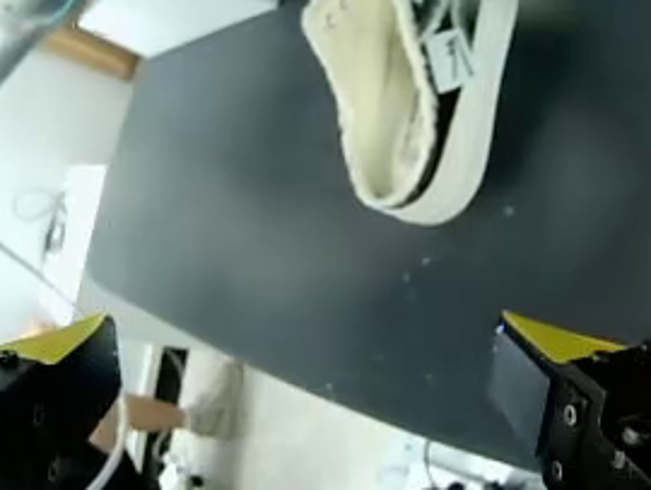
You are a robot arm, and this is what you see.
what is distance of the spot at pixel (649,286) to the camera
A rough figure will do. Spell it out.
Two hundred twenty-four millimetres.
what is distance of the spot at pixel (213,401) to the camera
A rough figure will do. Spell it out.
One thousand six hundred sixty-three millimetres.
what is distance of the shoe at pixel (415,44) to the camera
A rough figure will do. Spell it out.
Two hundred fifty-nine millimetres.
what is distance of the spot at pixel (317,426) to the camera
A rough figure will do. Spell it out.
One thousand three hundred seventy-five millimetres.
